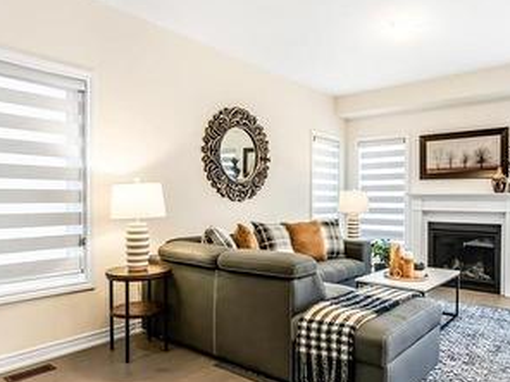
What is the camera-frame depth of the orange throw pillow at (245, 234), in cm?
369.1
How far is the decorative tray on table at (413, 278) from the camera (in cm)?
353.6
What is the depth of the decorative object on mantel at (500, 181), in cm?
471.1
